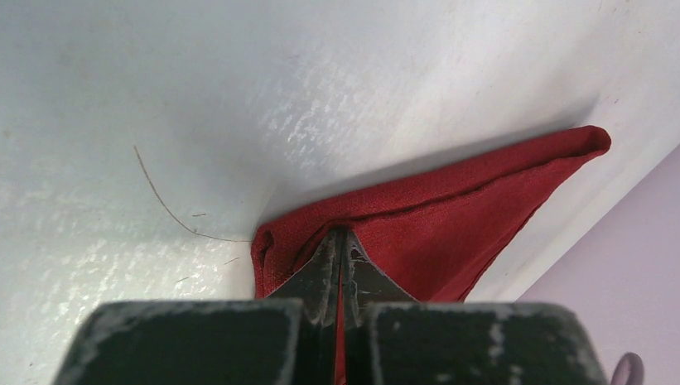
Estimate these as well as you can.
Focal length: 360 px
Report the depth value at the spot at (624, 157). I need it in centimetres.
42.5 centimetres
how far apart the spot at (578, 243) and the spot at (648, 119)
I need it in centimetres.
50.4 centimetres
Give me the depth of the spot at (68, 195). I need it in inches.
3.1 inches
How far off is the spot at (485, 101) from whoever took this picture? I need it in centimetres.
15.4 centimetres
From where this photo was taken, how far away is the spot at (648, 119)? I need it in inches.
14.3 inches
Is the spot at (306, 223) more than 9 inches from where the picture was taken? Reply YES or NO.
NO
